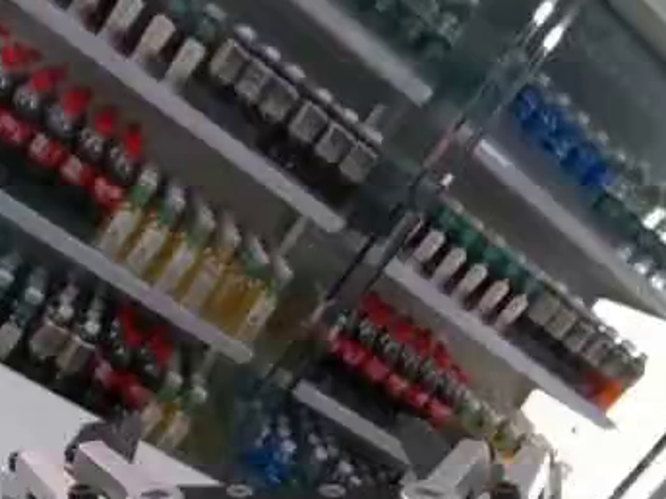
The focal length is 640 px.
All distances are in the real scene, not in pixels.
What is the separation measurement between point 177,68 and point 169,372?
0.66 metres

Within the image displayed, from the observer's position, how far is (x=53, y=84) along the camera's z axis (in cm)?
127.5

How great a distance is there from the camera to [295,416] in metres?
1.69

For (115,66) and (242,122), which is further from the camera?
(242,122)

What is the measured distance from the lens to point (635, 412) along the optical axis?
2.40 meters

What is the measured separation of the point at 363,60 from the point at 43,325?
0.88 meters

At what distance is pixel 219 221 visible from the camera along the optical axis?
1452 millimetres

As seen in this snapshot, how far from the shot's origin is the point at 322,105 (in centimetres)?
142.0

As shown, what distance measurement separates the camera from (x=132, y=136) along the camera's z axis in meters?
1.31

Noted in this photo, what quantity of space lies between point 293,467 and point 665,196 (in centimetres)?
118.4

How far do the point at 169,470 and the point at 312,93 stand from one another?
979 mm

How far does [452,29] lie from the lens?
1.49 meters

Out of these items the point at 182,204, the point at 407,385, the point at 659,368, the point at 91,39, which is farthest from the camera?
the point at 659,368

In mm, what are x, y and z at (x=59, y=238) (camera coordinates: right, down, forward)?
(-560, -23, 1241)

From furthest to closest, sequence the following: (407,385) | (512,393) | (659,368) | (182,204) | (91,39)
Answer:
(659,368) > (512,393) > (407,385) > (182,204) > (91,39)

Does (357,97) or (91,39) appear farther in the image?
(357,97)

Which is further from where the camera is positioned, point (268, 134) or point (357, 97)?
point (357, 97)

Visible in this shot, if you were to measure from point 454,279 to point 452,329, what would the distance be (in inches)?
16.15

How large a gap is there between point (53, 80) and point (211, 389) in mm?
787

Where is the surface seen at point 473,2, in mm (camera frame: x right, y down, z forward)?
(305, -551, 1508)

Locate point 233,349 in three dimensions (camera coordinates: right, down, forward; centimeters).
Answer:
(-22.6, 22.3, 141.0)

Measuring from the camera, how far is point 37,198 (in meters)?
1.24

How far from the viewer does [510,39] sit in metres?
1.38
